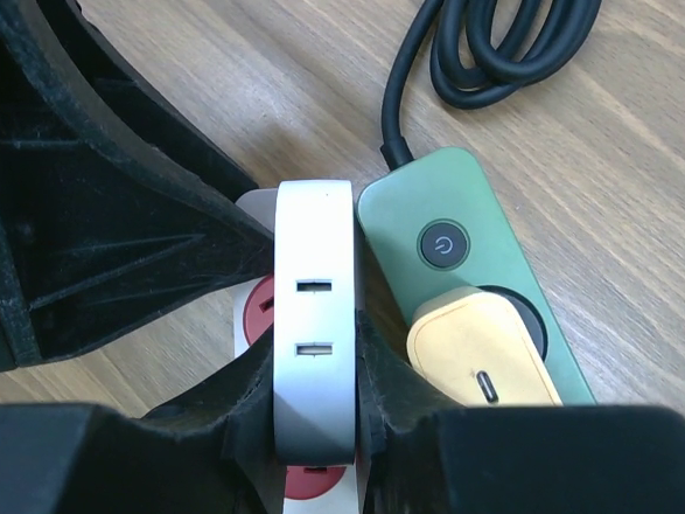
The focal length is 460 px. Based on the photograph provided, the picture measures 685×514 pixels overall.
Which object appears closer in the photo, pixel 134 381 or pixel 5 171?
pixel 5 171

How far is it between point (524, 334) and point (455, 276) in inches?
2.02

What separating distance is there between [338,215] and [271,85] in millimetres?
124

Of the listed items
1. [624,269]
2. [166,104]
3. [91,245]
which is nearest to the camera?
[91,245]

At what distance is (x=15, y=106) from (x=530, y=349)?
11.5cm

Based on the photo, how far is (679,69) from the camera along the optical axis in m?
0.174

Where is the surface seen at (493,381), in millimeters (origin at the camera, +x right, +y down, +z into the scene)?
(35, 29, 107)

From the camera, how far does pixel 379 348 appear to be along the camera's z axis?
109mm

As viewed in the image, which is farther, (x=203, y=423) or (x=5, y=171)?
(x=5, y=171)

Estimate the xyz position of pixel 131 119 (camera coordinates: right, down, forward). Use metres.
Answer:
(-0.063, -0.041, 0.136)

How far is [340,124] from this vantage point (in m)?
0.193

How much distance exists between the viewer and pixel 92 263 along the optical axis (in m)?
0.111

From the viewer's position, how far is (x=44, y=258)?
10.3 cm

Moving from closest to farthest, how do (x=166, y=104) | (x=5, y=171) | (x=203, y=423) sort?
(x=203, y=423), (x=5, y=171), (x=166, y=104)

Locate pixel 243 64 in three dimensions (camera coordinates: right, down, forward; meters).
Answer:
(-0.043, -0.083, 0.200)

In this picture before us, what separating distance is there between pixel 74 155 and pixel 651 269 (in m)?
0.191

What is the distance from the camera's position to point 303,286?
95mm

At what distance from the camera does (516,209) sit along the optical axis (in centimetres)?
18.2

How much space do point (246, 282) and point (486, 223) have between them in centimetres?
8.6

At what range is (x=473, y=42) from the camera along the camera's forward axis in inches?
6.53

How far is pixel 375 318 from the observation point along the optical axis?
0.618 feet

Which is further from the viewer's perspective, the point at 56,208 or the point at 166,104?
the point at 166,104

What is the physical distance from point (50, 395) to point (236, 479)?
0.187m
